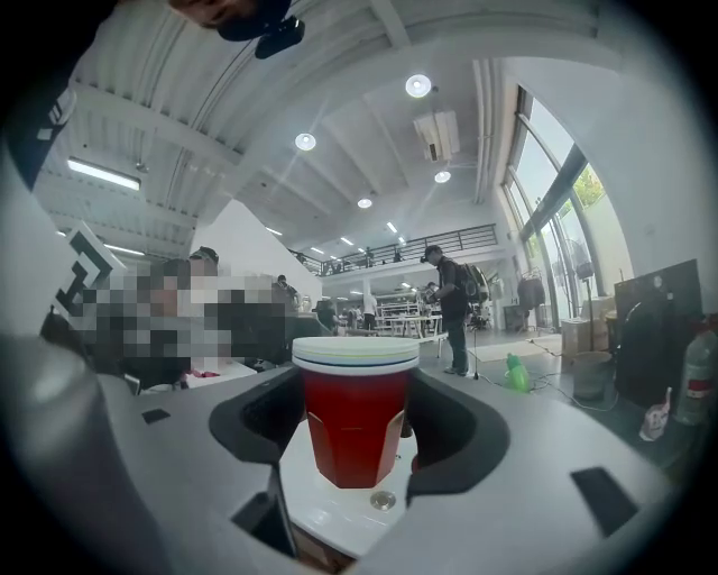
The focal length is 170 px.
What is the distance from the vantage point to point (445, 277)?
5.564 ft

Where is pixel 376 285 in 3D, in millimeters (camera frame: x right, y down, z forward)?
(853, 44, 7468)

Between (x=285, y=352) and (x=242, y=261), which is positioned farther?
(x=242, y=261)

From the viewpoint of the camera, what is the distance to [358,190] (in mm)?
6705

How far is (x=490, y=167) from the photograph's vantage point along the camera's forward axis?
3594mm

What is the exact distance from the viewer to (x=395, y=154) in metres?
4.703

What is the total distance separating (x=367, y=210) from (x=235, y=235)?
18.715 ft

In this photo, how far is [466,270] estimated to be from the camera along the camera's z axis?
5.316 feet

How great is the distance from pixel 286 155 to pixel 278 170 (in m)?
0.701

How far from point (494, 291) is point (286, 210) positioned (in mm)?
9228

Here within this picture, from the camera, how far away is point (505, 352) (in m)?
2.244

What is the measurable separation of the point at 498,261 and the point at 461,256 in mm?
1304

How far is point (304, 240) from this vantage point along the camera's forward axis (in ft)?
30.052

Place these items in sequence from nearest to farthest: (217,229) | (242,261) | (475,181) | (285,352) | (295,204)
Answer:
(285,352), (217,229), (242,261), (475,181), (295,204)

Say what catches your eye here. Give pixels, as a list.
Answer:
- red cup [355,421]

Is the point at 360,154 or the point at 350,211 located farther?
the point at 350,211

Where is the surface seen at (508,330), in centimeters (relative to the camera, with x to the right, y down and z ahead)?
(457.6, 138.8, 399.6)

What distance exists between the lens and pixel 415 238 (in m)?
6.390
